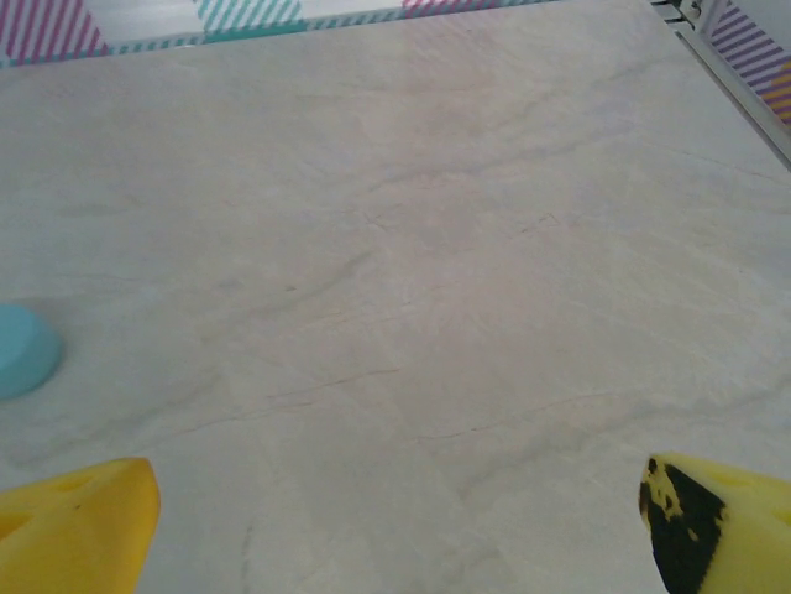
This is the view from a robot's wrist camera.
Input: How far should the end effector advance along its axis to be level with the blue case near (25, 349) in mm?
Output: 112 mm
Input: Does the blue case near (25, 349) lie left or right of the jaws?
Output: left
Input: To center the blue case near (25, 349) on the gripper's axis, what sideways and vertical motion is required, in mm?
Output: left: 163 mm; down: 41 mm
